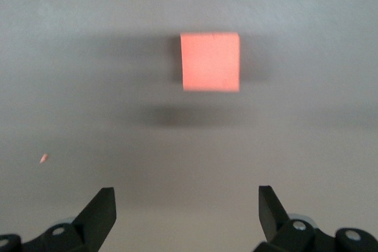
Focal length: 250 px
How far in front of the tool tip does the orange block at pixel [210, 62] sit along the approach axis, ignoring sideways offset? 122 mm
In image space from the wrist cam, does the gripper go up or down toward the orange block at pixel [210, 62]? up
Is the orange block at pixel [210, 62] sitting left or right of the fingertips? right
